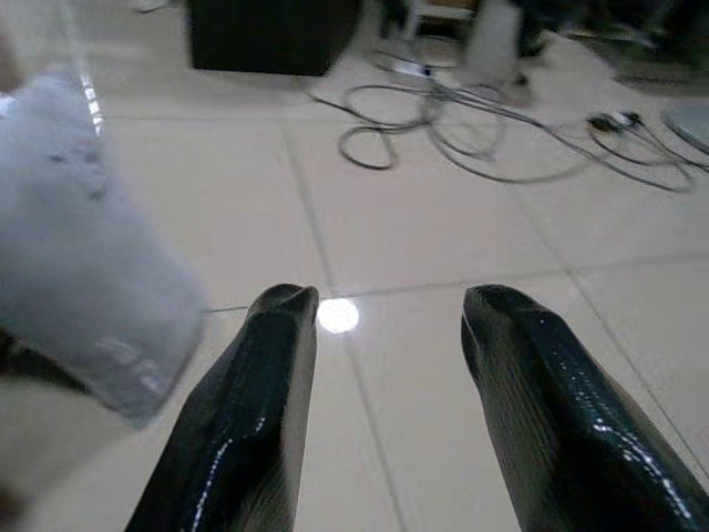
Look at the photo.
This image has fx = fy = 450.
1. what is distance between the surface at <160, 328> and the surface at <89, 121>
274 mm.
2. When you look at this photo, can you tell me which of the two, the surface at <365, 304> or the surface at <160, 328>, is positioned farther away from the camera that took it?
The surface at <365, 304>.
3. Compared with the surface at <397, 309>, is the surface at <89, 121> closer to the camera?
Yes.
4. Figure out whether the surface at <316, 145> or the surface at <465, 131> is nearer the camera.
The surface at <316, 145>.
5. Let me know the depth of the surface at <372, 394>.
722 mm.
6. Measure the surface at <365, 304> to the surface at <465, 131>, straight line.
661 mm.
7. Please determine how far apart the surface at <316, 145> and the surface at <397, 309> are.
458 mm.
